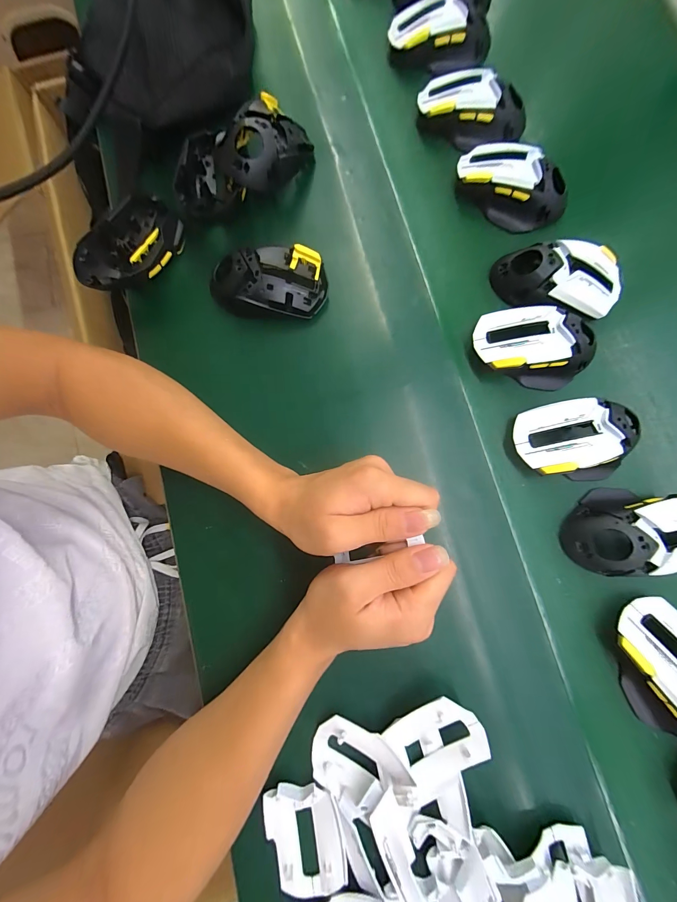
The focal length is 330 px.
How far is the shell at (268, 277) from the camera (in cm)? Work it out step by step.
Edge pixels: (211, 277), (328, 283)
Actual size ≈ 11.5 cm
Apparent size = sqrt((328 - 211)^2 + (283 - 277)^2) = 117 px
Depth = focal length * actual size / apparent size = 330 * 11.5 / 117 = 32.4 cm
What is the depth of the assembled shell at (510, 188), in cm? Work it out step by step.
Edge pixels: (454, 188), (565, 188)
Actual size ≈ 11.6 cm
Apparent size = 565 - 454 = 111 px
Depth = focal length * actual size / apparent size = 330 * 11.6 / 111 = 34.5 cm
